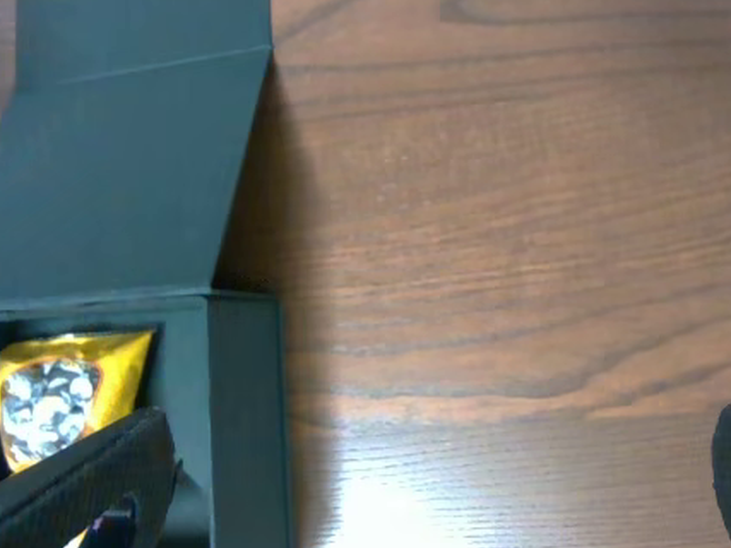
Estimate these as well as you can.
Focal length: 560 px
the yellow packet at x=65, y=375 offset left or right of the jaws	Left by 8.8 inches
the lid at x=84, y=220 forward offset from the gripper tips along the tool axis	8.6 inches
the lid at x=84, y=220 L-R distance from jaws	Left by 7.9 inches
